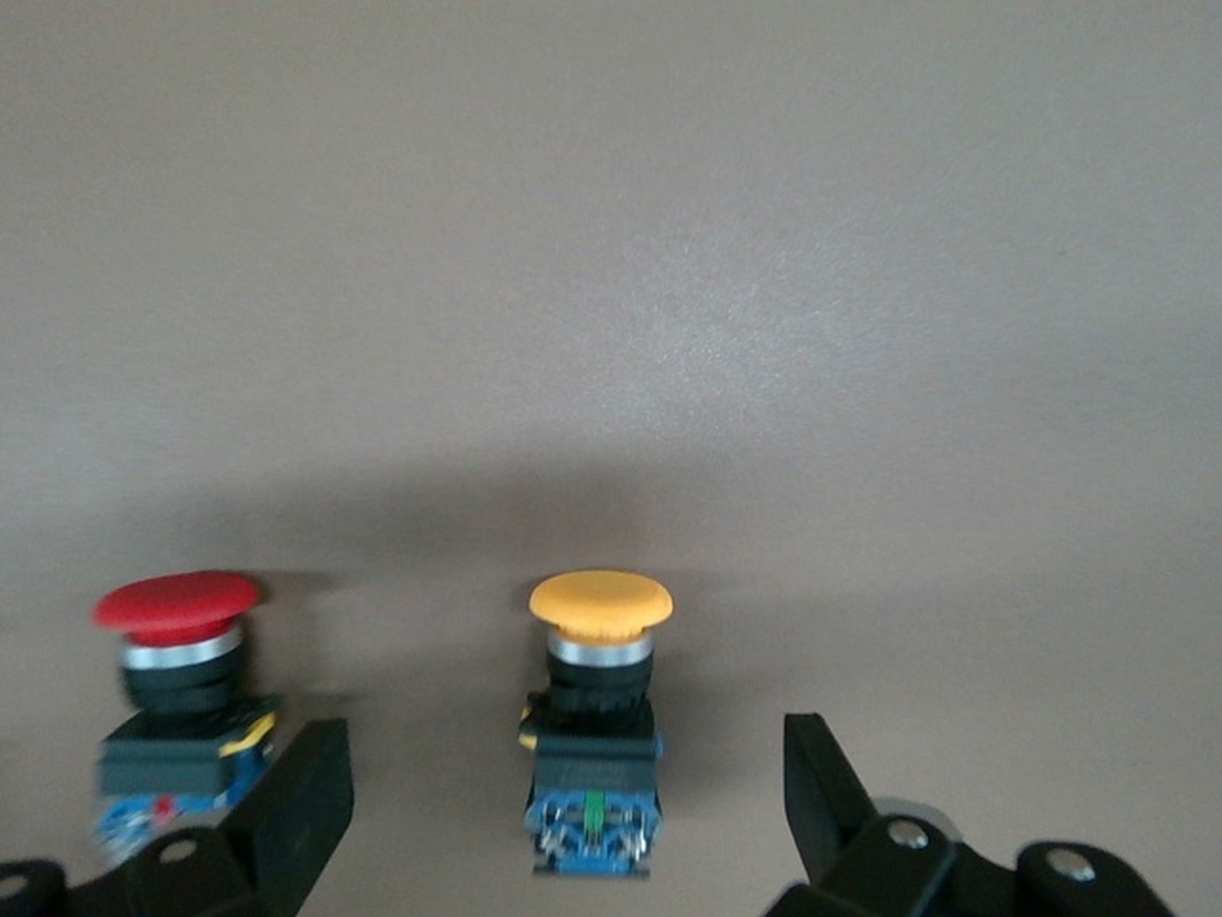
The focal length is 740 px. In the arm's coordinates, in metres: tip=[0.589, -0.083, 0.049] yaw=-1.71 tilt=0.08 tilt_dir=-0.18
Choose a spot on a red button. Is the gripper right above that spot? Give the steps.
Red button: at (176, 610)
Where the gripper would land: (574, 676)
Gap right in the picture ≈ -0.106 m
Gap up in the picture ≈ 0.021 m
Picture right, in the arm's axes = (cos(yaw), sin(yaw)) = (cos(-1.71), sin(-1.71)) = (-0.139, -0.990)
Picture up, in the arm's axes = (-sin(yaw), cos(yaw)) = (0.990, -0.139)
Move = gap right · picture right + gap up · picture up = -0.106 · (-0.139, -0.990) + 0.021 · (0.990, -0.139) = (0.036, 0.102) m
New position = tip + move = (0.589, -0.083) + (0.036, 0.102) = (0.625, 0.019) m
Length of the move = √(0.036² + 0.102²) = 0.108 m
Lined up (within 0.02 m)? 0.108 ≥ 0.02, so no
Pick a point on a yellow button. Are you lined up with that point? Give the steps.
Yellow button: at (596, 606)
Where the gripper would land: (574, 676)
Gap right in the picture ≈ 0.006 m
Gap up in the picture ≈ 0.019 m
Picture right, in the arm's axes = (cos(yaw), sin(yaw)) = (cos(-1.71), sin(-1.71)) = (-0.139, -0.990)
Picture up, in the arm's axes = (-sin(yaw), cos(yaw)) = (0.990, -0.139)
Move = gap right · picture right + gap up · picture up = 0.006 · (-0.139, -0.990) + 0.019 · (0.990, -0.139) = (0.018, -0.009) m
New position = tip + move = (0.589, -0.083) + (0.018, -0.009) = (0.607, -0.092) m
Length of the move = √(0.018² + (-0.009)²) = 0.02012 m
Lined up (within 0.02 m)? 0.02012 ≥ 0.02, so no
